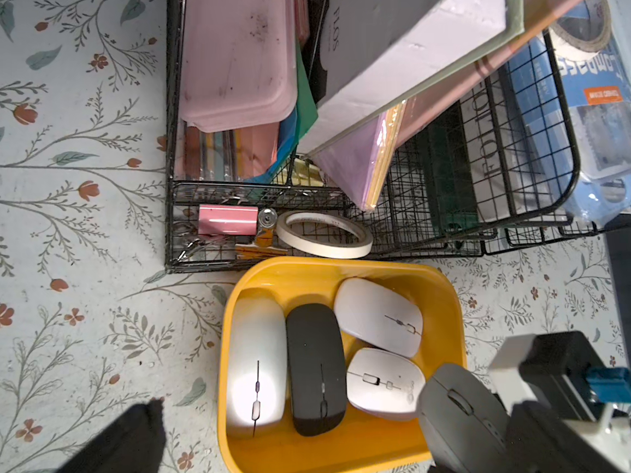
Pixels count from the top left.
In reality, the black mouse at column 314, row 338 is 5.5cm wide.
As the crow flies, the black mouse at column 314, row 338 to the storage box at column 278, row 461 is 9.6cm.
